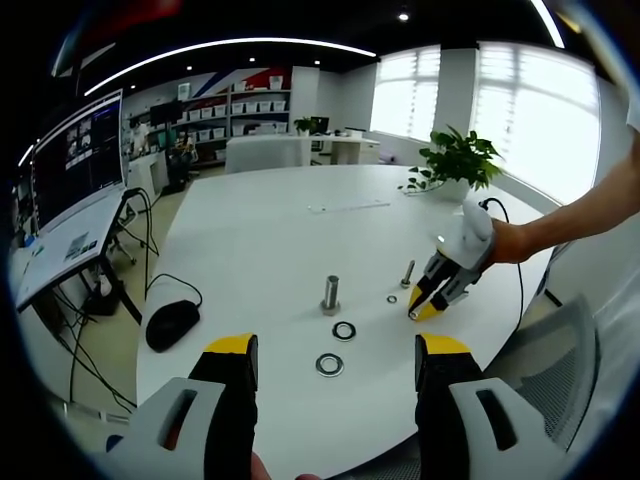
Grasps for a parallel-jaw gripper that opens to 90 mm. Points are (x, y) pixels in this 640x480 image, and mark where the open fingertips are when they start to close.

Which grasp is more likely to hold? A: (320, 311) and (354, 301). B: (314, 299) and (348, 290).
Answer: B

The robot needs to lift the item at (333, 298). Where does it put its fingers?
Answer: [[312, 292], [348, 292]]

